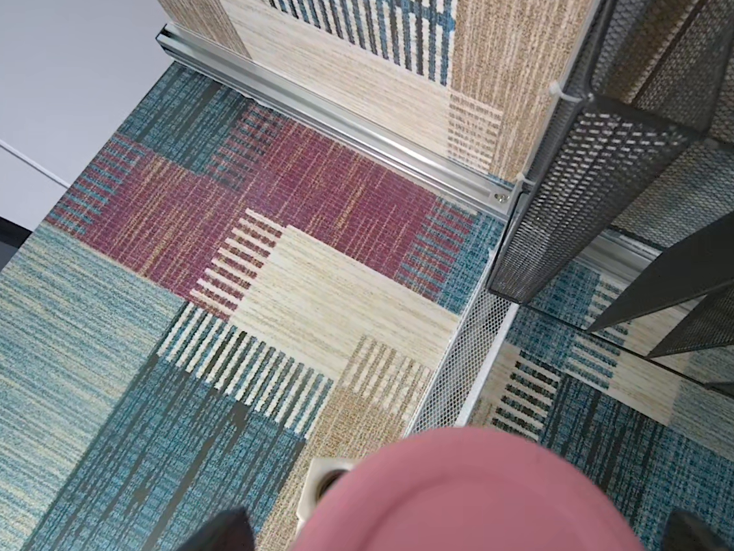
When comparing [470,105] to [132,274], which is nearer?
[470,105]

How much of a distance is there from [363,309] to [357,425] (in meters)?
0.13

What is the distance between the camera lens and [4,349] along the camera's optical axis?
2.026 ft

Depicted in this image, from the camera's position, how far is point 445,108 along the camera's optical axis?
503mm

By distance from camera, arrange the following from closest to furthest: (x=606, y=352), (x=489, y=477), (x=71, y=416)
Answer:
1. (x=489, y=477)
2. (x=606, y=352)
3. (x=71, y=416)

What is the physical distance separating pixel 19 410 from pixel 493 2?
656 millimetres

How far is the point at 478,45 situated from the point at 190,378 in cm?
47.9

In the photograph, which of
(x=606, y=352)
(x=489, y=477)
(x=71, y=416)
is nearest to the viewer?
(x=489, y=477)

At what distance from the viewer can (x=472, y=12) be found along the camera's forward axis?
1.223ft

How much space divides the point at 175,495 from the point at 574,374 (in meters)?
0.49

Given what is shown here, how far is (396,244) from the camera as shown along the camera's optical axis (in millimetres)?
602

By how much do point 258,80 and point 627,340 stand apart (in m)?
0.61

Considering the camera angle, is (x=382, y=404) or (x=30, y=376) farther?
(x=30, y=376)

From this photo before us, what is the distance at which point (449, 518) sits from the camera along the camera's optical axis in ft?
0.22

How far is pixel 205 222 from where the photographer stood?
0.64m

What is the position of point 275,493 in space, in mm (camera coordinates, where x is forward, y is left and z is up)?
(533, 100, -236)

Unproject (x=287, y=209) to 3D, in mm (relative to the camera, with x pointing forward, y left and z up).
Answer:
(632, 100, 83)

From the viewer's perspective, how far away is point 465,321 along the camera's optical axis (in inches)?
20.19

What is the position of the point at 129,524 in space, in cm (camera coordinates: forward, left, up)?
(54.4, 25.5, -25.9)

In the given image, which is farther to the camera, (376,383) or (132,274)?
(132,274)

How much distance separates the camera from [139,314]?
61.2 cm

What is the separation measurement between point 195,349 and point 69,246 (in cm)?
21.0

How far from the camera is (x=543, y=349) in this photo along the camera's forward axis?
537mm
